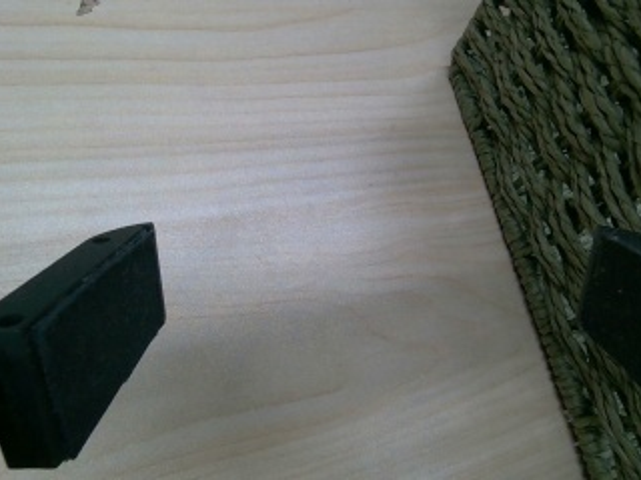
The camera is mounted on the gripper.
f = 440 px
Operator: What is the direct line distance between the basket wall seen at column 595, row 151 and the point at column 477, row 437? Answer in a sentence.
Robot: They're about 0.091 meters apart.
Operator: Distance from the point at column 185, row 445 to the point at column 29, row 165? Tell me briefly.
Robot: Around 0.095 meters, point to point.
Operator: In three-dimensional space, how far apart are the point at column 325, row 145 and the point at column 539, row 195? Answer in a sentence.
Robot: I'd say 0.074 meters.
